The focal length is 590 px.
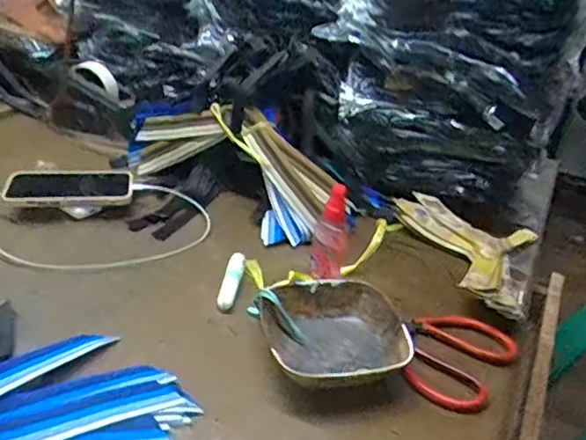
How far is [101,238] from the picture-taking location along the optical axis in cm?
72.6

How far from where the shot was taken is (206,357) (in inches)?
21.63

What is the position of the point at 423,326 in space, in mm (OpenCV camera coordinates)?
(133, 108, 604)

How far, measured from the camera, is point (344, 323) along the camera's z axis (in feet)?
1.927

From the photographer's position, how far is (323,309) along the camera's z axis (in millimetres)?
598

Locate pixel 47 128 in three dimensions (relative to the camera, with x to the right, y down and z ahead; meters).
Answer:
(-0.411, -0.153, 0.995)

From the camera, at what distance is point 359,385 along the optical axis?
0.533 meters

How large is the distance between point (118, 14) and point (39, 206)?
0.421 meters

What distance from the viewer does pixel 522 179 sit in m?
0.798

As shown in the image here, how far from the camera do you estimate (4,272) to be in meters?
0.632

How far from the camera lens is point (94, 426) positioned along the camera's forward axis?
1.539 ft

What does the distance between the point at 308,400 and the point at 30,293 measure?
31.0 centimetres

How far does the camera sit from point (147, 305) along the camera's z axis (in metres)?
0.610

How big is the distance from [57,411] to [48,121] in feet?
2.200

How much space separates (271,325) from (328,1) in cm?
45.4

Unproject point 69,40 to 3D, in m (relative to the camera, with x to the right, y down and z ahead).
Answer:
(-0.393, -0.316, 1.041)

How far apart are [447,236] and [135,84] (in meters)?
0.613

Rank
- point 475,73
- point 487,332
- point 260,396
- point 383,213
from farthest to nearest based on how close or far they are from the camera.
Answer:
point 383,213
point 475,73
point 487,332
point 260,396

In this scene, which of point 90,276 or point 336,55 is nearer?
point 90,276

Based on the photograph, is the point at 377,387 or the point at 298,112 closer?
the point at 377,387

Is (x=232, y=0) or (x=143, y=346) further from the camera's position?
(x=232, y=0)

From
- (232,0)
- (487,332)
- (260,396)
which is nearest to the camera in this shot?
(260,396)

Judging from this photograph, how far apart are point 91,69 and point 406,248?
1.883ft
